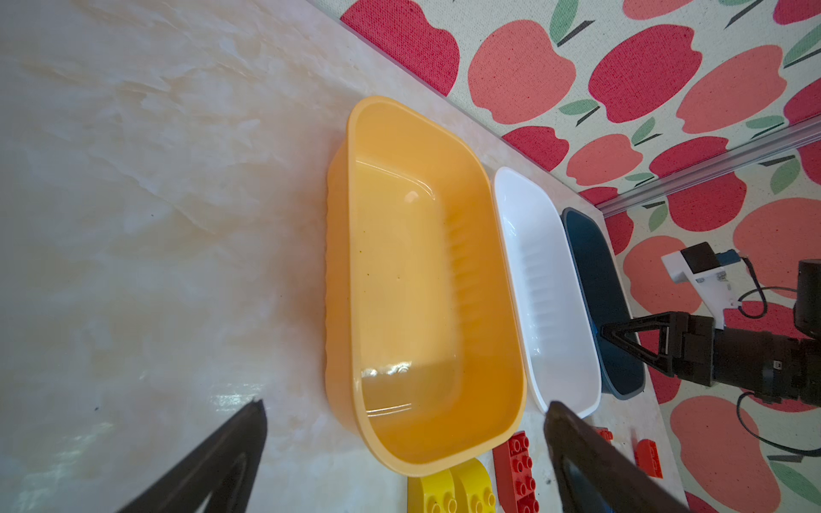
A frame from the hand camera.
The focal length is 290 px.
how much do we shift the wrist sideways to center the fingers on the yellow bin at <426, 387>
right: 2.1cm
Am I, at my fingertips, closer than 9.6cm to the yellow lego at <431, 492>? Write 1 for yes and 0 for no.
0
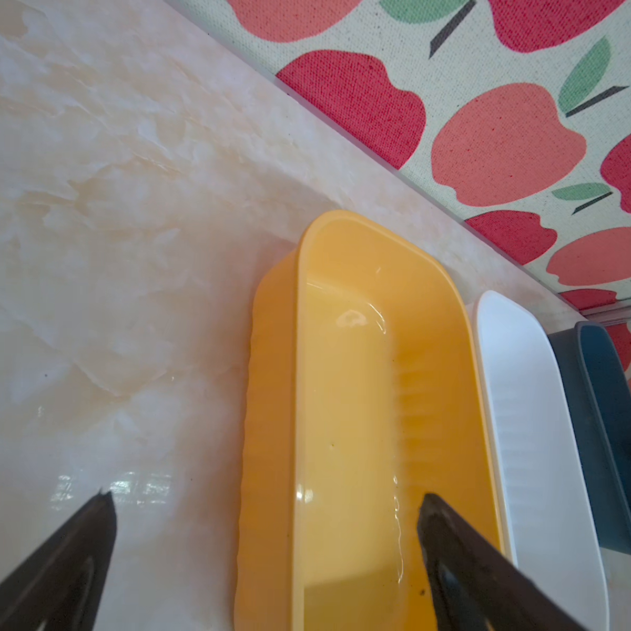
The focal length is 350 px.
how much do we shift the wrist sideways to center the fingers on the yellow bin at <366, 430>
right: 7.6cm
